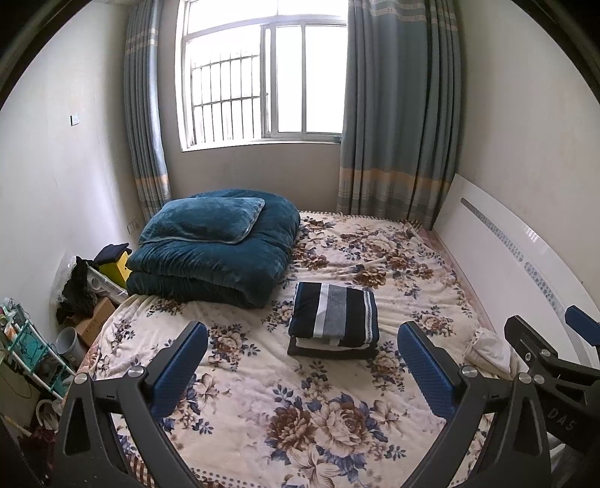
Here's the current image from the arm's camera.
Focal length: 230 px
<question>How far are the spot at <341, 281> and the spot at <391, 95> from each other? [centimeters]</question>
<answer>131 centimeters.</answer>
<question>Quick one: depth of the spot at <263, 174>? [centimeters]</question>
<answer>181 centimeters.</answer>
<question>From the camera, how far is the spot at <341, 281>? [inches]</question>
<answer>42 inches.</answer>
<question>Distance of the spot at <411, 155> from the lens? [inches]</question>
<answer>58 inches.</answer>
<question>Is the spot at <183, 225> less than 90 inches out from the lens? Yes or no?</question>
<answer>Yes.</answer>
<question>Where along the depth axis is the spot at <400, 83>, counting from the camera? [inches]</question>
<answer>46 inches.</answer>
